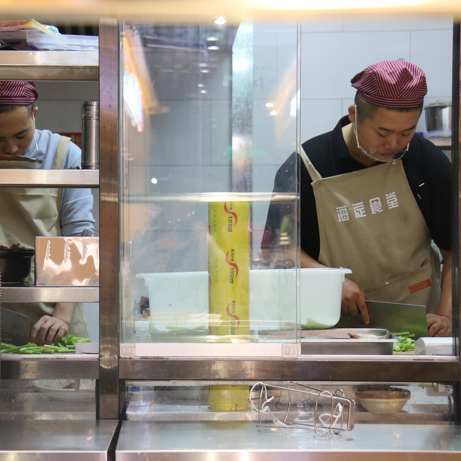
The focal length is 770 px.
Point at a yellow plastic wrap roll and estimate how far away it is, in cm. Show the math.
Position in the image: (229, 268)
Opposite edges: (229, 202), (229, 334)
Apparent size = 334 − 202 = 132 px
Real size ≈ 29.5 cm
Depth = focal length × real size ÷ apparent size = 770 × 29.5 ÷ 132 = 172.1 cm
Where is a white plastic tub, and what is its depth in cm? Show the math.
Position in the image: (264, 299)
Opposite edges: (150, 301), (339, 297)
Apparent size = √((339 − 150)² + (301 − 297)²) = 189 px
Real size ≈ 42.4 cm
Depth = focal length × real size ÷ apparent size = 770 × 42.4 ÷ 189 = 172.7 cm
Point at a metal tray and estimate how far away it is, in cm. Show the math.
Position in the image: (347, 342)
Opposite edges: (301, 341), (398, 341)
Apparent size = 398 − 301 = 97 px
Real size ≈ 21.9 cm
Depth = focal length × real size ÷ apparent size = 770 × 21.9 ÷ 97 = 173.8 cm
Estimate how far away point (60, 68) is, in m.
1.715
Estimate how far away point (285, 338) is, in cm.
170.2
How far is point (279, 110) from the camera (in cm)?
168.1
